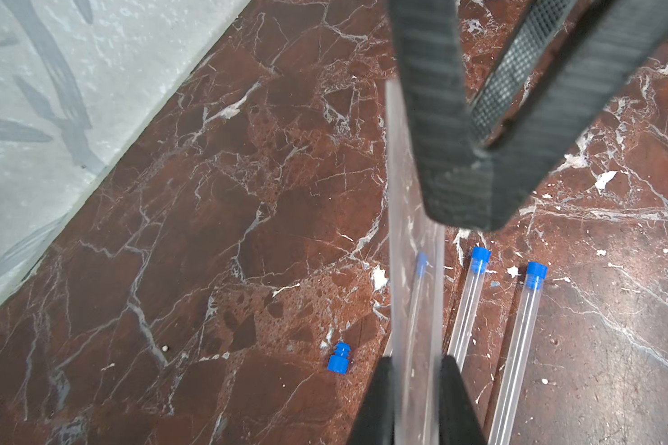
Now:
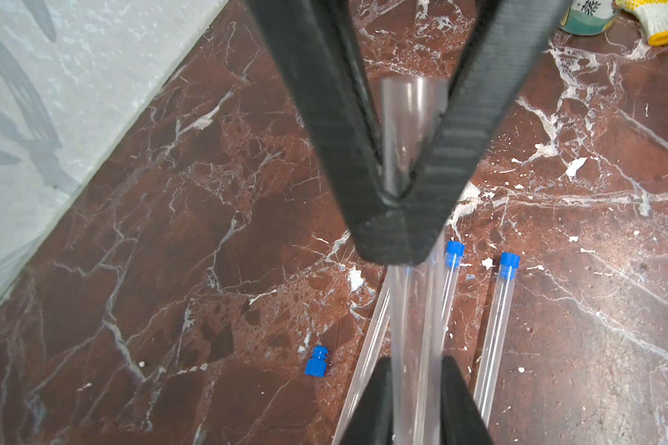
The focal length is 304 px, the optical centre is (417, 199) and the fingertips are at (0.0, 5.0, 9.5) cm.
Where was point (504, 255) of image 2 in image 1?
[530, 264]
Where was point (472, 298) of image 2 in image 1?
[496, 306]
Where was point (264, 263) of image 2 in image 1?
[288, 257]
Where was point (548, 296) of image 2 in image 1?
[573, 309]
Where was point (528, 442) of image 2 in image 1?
out of view
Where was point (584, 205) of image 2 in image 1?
[613, 219]
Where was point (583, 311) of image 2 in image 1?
[610, 326]
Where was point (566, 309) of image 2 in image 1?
[592, 323]
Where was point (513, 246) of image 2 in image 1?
[539, 256]
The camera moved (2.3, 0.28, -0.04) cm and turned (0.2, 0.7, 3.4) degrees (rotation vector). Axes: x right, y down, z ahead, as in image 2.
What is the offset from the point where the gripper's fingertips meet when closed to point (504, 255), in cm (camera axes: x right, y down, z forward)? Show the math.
Same point in image 1: (530, 264)
Lens distortion: small
Without the rotation = (530, 264) rotated by (-0.2, -0.7, -3.4) degrees = (530, 258)
Disparity in x = 530 - 504 = 26 px
Pixels from centre = 530 - 417 = 113 px
Depth = (focal length * move right - pixels from centre * move ahead) / disparity = (304 * 2.3 - 113 * (-0.04)) / 26 = (699.2 - (-4.52)) / 26 = 703.72 / 26 = 27.1 cm
Right of the camera: about 7.7 cm
Down from the camera: about 4.7 cm
Offset = (right, down, depth) - fingertips = (7.7, 4.7, 27.1) - (0.0, 5.0, 9.5) = (7.7, -0.3, 17.6) cm
Would the fingertips close on that exact spot? no
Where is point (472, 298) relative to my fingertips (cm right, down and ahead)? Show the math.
Same point in image 1: (496, 306)
Lens distortion: small
Without the rotation = (496, 306) rotated by (-0.2, -0.7, -3.4) degrees = (498, 302)
Disparity in x = 498 - 472 = 26 px
Pixels from centre = 498 - 417 = 81 px
Depth = (focal length * move right - pixels from centre * move ahead) / disparity = (304 * 2.3 - 81 * (-0.04)) / 26 = (699.2 - (-3.24)) / 26 = 702.44 / 26 = 27.0 cm
Right of the camera: about 4.9 cm
Down from the camera: about 8.3 cm
Offset = (right, down, depth) - fingertips = (4.9, 8.3, 27.0) - (0.0, 5.0, 9.5) = (4.9, 3.3, 17.5) cm
Would the fingertips close on that exact spot? no
